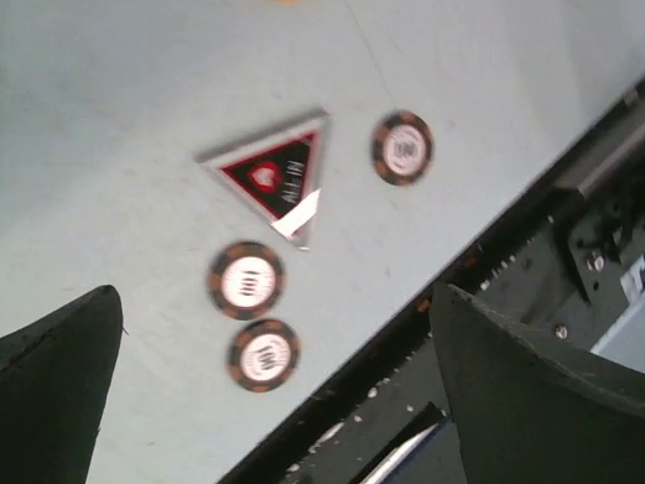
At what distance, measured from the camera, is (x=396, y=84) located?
11.34 inches

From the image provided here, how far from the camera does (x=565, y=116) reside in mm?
358

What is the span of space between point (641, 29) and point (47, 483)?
0.433 meters

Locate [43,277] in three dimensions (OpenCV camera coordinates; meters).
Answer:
(-0.120, 0.015, 0.219)

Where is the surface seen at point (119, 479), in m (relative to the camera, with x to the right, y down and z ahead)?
(-0.100, 0.117, 0.255)

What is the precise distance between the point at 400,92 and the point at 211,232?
0.128m

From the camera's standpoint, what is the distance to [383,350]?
32.5cm

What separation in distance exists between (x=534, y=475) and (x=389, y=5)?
0.244m

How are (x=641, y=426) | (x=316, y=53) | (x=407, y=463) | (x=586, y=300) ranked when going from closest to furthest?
(x=641, y=426), (x=316, y=53), (x=407, y=463), (x=586, y=300)

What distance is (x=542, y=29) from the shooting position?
0.332 meters

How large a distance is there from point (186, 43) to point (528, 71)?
213 millimetres

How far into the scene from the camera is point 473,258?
13.63 inches

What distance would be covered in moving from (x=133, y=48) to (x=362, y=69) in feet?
0.380

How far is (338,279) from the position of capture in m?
0.295

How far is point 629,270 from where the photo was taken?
41.0 centimetres

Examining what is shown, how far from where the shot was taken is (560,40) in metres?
0.341

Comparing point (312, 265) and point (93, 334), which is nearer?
point (93, 334)

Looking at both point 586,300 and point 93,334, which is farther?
point 586,300

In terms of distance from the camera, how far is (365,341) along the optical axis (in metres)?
0.314

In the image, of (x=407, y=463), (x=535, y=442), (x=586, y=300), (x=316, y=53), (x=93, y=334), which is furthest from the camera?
(x=586, y=300)

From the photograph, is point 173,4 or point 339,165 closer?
point 173,4

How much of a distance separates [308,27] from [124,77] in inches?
3.64

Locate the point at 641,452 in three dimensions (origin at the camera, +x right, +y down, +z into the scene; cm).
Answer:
(3.8, 2.5, 6.7)
